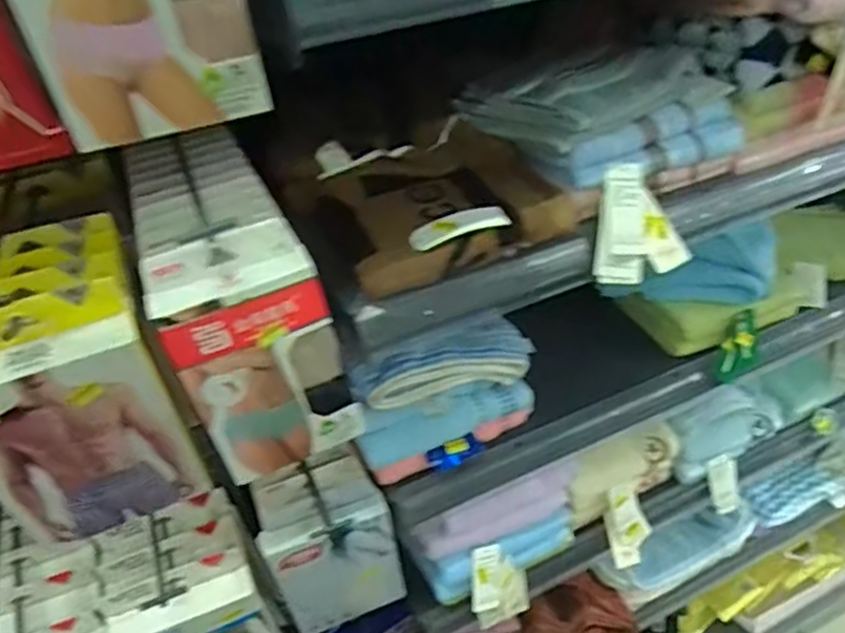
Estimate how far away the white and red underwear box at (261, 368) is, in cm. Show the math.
Edges: (220, 307), (277, 472)
True span: about 13.4 cm
Span in the image = sqrt((277 - 220)^2 + (472 - 307)^2) = 175 px
Focal length: about 670 px
Distance = focal length * true span / span in the image = 670 * 13.4 / 175 = 51.3 cm
